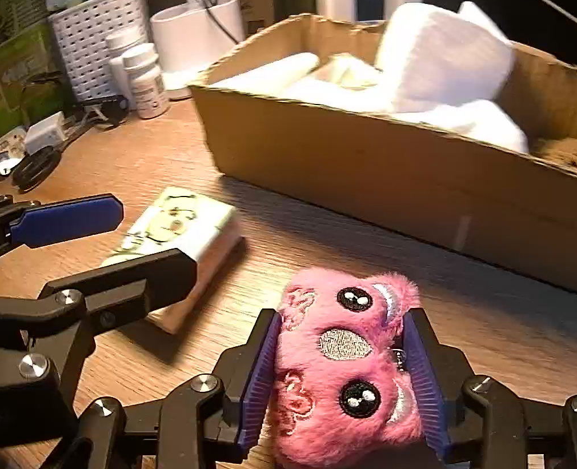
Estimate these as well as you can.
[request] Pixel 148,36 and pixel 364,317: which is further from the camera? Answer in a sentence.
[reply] Of the two, pixel 148,36 and pixel 364,317, the farther is pixel 148,36.
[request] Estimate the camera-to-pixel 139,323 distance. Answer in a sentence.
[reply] From the lens, pixel 139,323 is about 0.15 meters away.
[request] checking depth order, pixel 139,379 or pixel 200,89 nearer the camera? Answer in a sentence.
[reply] In the comparison between pixel 139,379 and pixel 200,89, the closer to the camera is pixel 139,379.
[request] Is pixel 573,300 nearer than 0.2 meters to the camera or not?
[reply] Yes.
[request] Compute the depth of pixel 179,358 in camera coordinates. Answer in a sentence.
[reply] Along the camera's viewing axis, pixel 179,358 is 0.14 meters out.
